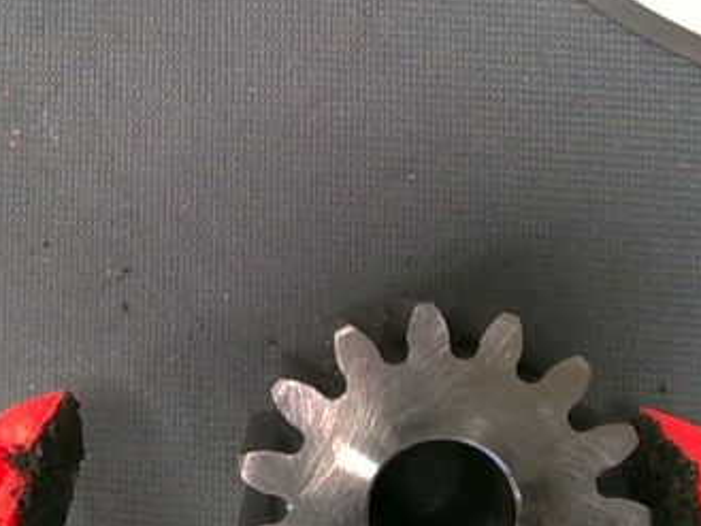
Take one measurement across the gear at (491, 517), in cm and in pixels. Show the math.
True size ≈ 3.5 cm
Edge pixels: (288, 507), (648, 525)
Apparent size = √((648 − 288)² + (525 − 507)²) = 360 px
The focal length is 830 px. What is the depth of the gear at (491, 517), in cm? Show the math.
Depth = focal length × true size / apparent size = 830 × 3.5 / 360 = 8.1 cm
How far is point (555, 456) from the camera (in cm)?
8.2
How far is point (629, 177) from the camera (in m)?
0.108
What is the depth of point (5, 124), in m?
0.109
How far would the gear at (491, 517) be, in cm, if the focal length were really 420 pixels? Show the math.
Depth = focal length × true size / apparent size = 420 × 3.5 / 360 = 4.1 cm
